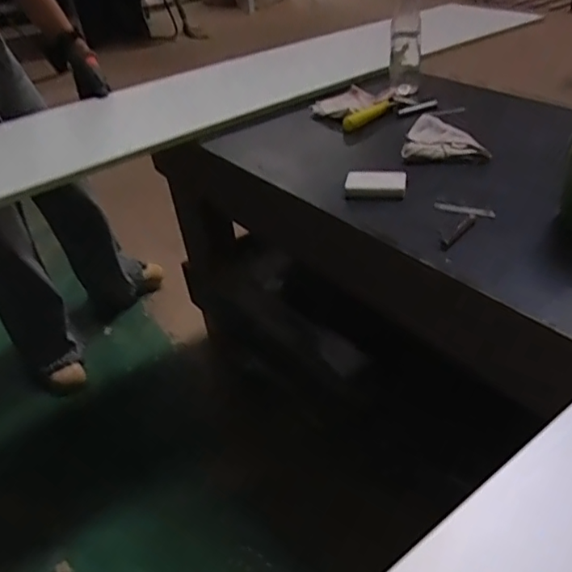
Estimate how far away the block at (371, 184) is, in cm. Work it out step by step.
Opposite edges: (344, 184), (406, 185)
Physical size: about 10.7 cm
Apparent size = sqrt((406 - 344)^2 + (185 - 184)^2) = 62 px
Focal length: about 550 px
Depth = focal length * physical size / apparent size = 550 * 10.7 / 62 = 94.9 cm
